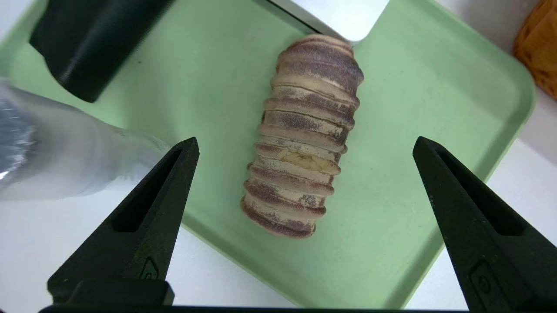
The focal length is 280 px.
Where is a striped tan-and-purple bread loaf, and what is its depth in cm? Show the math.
Position in the image: (306, 125)
Edges: (273, 233), (331, 37)
Apparent size = sqrt((331 - 273)^2 + (233 - 37)^2) = 204 px
Actual size: about 14.7 cm
Distance from the camera = focal length * actual size / apparent size = 280 * 14.7 / 204 = 20.2 cm
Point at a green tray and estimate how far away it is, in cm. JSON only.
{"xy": [445, 91], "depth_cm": 23.7}
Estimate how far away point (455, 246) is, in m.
0.088
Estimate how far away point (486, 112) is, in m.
0.238
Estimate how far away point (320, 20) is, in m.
0.209
